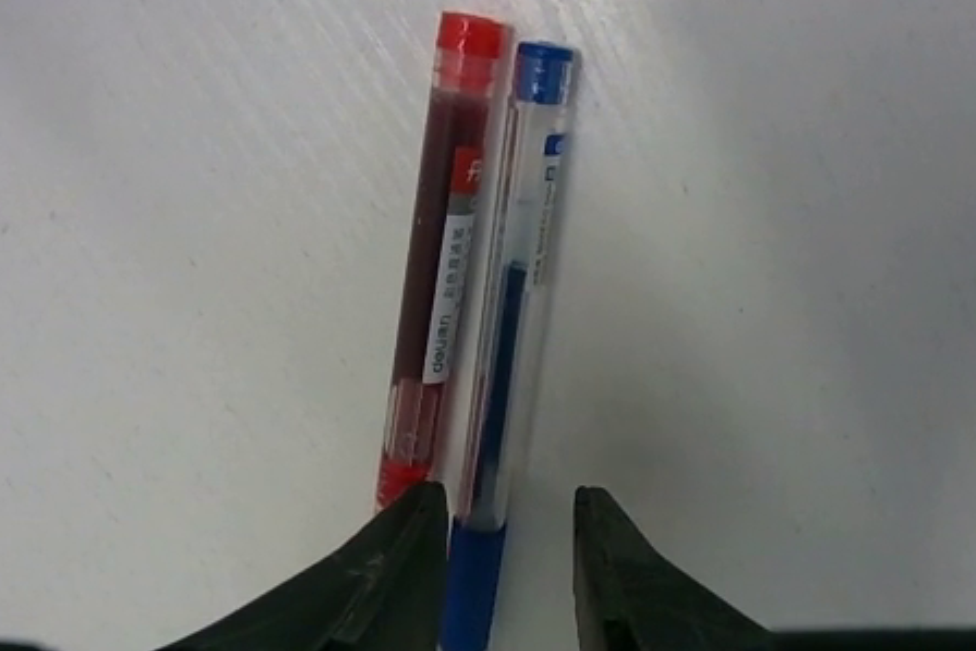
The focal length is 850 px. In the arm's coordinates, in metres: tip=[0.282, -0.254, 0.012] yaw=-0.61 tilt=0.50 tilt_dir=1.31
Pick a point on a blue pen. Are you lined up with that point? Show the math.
Blue pen: at (502, 377)
Spot straight below the gripper: (517, 479)
Error right in the image ≈ -0.001 m
Error up in the image ≈ 0.021 m
Image right, in the arm's axes = (cos(yaw), sin(yaw)) = (cos(-0.61), sin(-0.61)) = (0.820, -0.573)
Image up, in the arm's axes = (-sin(yaw), cos(yaw)) = (0.573, 0.820)
Move = error right * image right + error up * image up = -0.001 * (0.820, -0.573) + 0.021 * (0.573, 0.820) = (0.011, 0.018) m
New position = tip + move = (0.282, -0.254) + (0.011, 0.018) = (0.293, -0.236) m
Length of the move = sqrt(0.011^2 + 0.018^2) = 0.021 m
Lined up (within 0.02 m)? 0.021 >= 0.02, so no
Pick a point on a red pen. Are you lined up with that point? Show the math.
Red pen: at (436, 247)
Spot straight below the gripper: (517, 479)
Error right in the image ≈ -0.010 m
Error up in the image ≈ 0.044 m
Image right, in the arm's axes = (cos(yaw), sin(yaw)) = (cos(-0.61), sin(-0.61)) = (0.820, -0.573)
Image up, in the arm's axes = (-sin(yaw), cos(yaw)) = (0.573, 0.820)
Move = error right * image right + error up * image up = -0.010 * (0.820, -0.573) + 0.044 * (0.573, 0.820) = (0.017, 0.042) m
New position = tip + move = (0.282, -0.254) + (0.017, 0.042) = (0.299, -0.212) m
Length of the move = sqrt(0.017^2 + 0.042^2) = 0.045 m
Lined up (within 0.02 m)? 0.045 >= 0.02, so no
